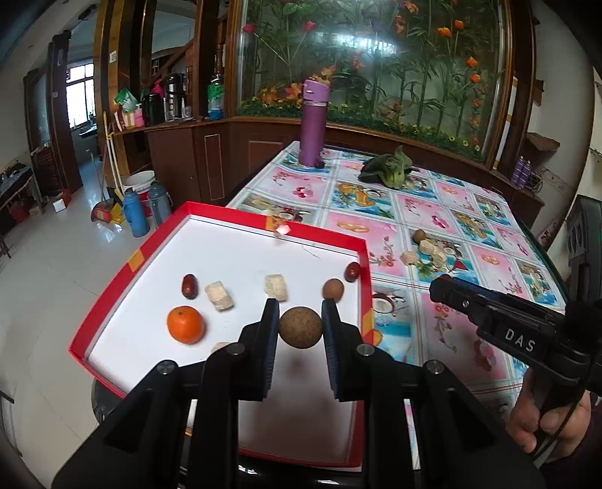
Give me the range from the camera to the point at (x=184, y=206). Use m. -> 0.299 m
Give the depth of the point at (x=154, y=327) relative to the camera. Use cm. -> 18.4 cm
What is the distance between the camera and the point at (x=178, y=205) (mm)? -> 1551 mm
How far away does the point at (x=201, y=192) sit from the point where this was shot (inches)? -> 58.4 in
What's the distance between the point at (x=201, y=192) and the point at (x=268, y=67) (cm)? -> 95.6 cm
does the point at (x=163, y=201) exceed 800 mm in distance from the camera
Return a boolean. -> true
